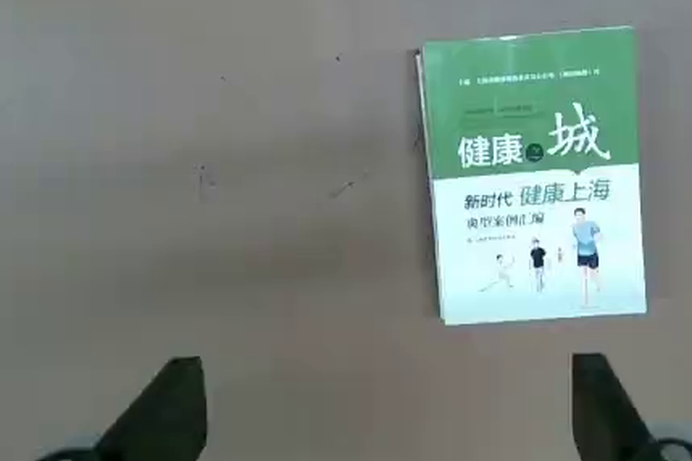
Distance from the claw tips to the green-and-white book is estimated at 37.8 cm.
